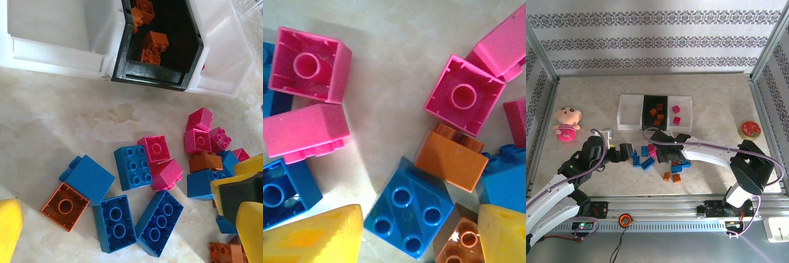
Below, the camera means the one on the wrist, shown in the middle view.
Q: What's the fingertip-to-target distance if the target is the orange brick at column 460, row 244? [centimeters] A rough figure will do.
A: Roughly 5 cm
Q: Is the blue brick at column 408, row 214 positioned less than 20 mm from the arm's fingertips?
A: Yes
